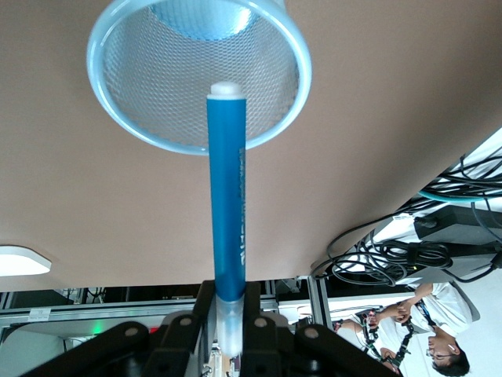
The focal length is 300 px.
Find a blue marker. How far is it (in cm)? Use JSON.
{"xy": [225, 100], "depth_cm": 10.1}
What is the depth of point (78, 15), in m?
0.186
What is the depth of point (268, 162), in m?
0.343
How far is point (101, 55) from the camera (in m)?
0.112
